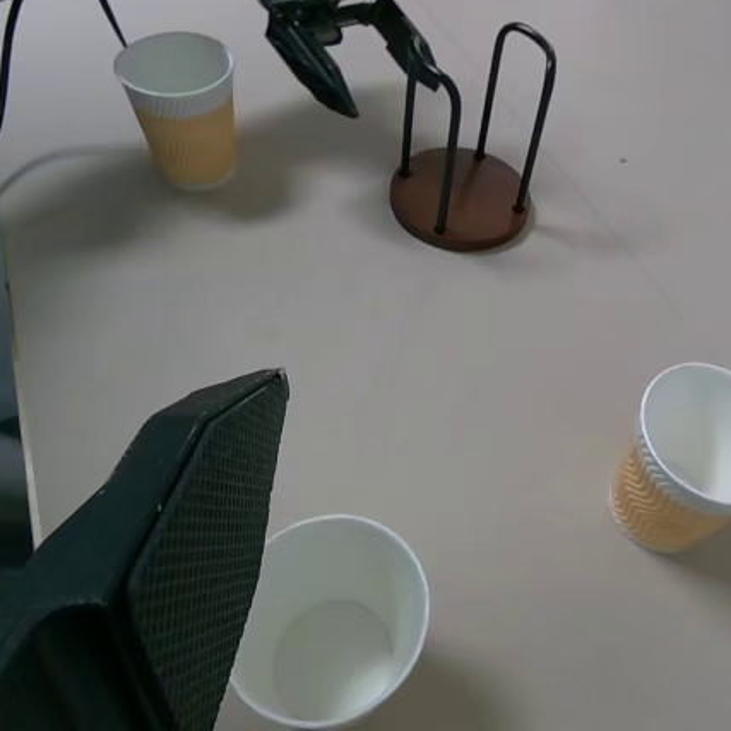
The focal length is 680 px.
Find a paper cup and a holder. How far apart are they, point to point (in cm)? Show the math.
Paper cup: pixel (706, 461), depth ~ 33.4 cm
Holder: pixel (473, 216), depth ~ 48.0 cm
Offset across the image ~ 18.0 cm
Depth offset = 48.0 - 33.4 = 14.6 cm
Straight-line distance = sqrt(offset across the image**2 + depth offset**2) = sqrt(18.0**2 + 14.6**2) = 23.2 cm
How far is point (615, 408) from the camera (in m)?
0.41
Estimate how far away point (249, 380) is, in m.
0.09
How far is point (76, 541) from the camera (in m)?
0.06
